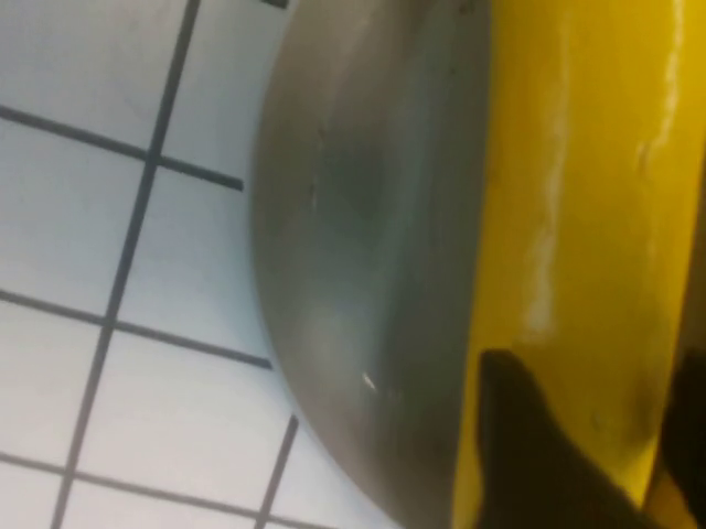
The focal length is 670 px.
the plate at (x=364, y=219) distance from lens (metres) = 0.157
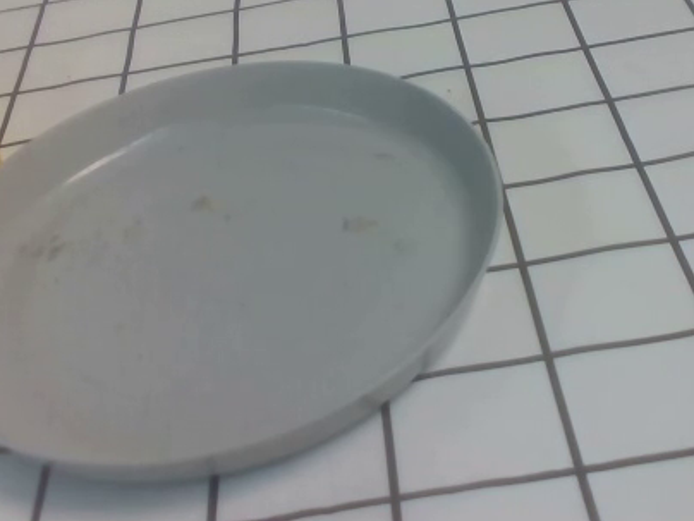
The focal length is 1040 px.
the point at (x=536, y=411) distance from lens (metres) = 0.285
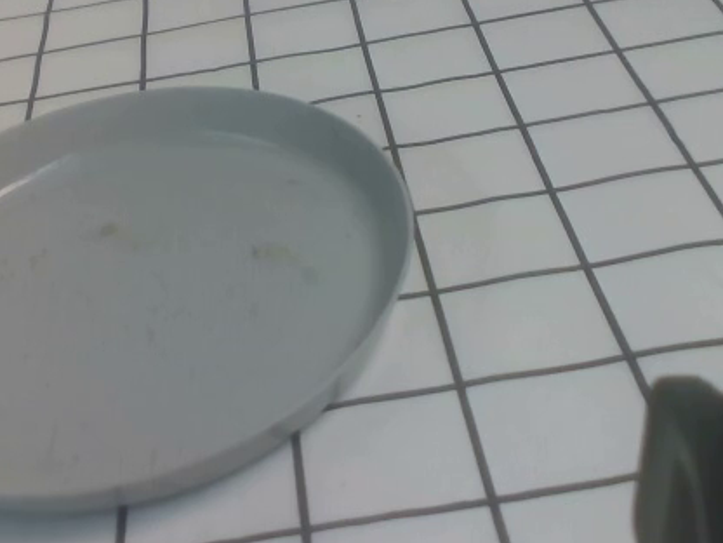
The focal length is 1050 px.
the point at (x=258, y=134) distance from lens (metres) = 0.397
